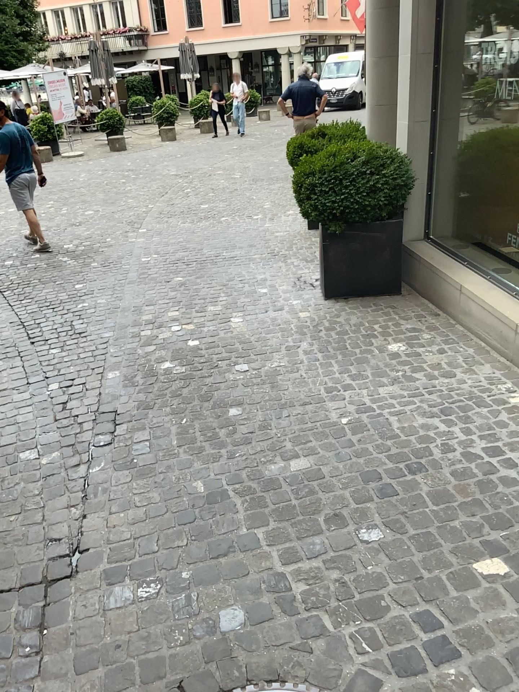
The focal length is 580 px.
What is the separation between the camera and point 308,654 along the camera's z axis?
1.72 meters

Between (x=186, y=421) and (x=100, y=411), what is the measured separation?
546 millimetres

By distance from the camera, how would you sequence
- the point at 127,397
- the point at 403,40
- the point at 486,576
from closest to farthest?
the point at 486,576 → the point at 127,397 → the point at 403,40

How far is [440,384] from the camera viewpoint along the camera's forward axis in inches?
123

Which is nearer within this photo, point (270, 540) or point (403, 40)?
point (270, 540)

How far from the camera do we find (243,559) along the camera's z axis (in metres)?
2.10

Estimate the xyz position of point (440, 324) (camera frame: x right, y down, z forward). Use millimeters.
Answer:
(1237, -95, 3918)

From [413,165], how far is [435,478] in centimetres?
287

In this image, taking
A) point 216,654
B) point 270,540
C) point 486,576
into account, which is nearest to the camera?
point 216,654

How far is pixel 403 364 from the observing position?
133 inches

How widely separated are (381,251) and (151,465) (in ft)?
8.45

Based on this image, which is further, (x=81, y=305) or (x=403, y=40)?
(x=81, y=305)

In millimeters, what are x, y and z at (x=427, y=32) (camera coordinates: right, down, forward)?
(1201, -2178, 4109)

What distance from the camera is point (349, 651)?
5.61 ft

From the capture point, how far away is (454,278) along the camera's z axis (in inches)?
156

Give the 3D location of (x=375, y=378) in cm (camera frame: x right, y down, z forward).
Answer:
(66, 23, 326)

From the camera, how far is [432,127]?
442 centimetres

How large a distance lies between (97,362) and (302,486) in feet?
6.39

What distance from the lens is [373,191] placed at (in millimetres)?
4145

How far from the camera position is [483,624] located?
175cm

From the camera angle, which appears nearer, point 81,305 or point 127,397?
point 127,397

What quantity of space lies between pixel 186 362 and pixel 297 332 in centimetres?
80

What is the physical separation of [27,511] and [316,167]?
310cm
